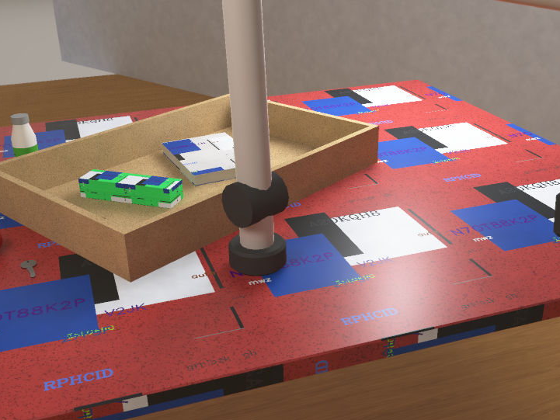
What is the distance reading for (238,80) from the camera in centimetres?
87.9

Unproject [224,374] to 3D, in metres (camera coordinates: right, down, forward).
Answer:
(-0.063, 0.185, 0.778)

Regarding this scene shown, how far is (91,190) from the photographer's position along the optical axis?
48.16 inches

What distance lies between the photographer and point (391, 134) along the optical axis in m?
1.52

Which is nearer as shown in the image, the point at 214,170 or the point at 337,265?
the point at 337,265

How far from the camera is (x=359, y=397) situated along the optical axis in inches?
77.13

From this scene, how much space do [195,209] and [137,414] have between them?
1.148 ft

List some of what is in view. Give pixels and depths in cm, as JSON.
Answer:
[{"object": "key", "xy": [29, 267], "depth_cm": 100.9}, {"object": "box", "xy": [131, 188], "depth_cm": 119.2}, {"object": "book", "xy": [203, 157], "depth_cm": 134.4}]

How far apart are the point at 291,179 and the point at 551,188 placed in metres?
0.47

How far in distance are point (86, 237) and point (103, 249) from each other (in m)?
0.04

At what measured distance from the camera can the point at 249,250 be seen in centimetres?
97.1

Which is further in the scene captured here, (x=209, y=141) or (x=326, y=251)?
(x=209, y=141)

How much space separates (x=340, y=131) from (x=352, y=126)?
3.2cm

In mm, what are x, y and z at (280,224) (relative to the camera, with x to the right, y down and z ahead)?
(1, 24, 1123)

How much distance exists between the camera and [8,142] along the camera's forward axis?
153.3cm

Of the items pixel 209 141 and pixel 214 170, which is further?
pixel 209 141

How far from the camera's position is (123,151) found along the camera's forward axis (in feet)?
4.53

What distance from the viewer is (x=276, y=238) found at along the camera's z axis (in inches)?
39.44
